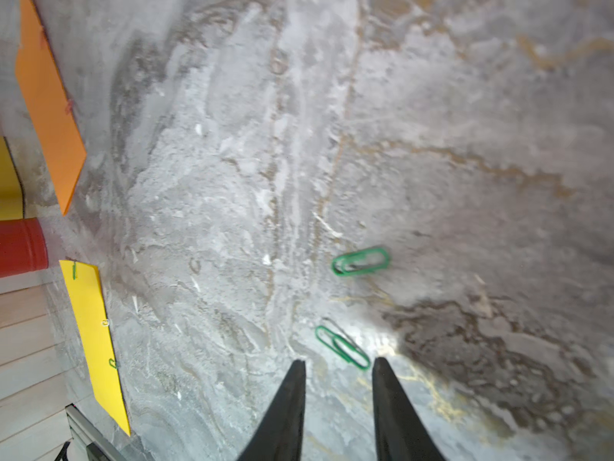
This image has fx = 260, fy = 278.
(1) If a fog effect that thickens with distance were added to this image, which of the yellow document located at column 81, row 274 or the green paperclip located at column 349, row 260 would stay more clearly visible? Return JSON.
Solution: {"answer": "the green paperclip"}
(2) Wedging a spacer between the green paperclip and the yellow document, should it be placed just right or left of the green paperclip in the image? Return JSON.
Solution: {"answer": "left"}
(3) If you edit the photo so the green paperclip and the yellow document trade places, would the green paperclip then be on the left or right of the yellow document? Return JSON.
Solution: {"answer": "left"}
(4) Which statement about distance from the camera is false: the yellow document is nearer or the green paperclip is nearer? Return JSON.
Solution: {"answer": "the yellow document is nearer"}
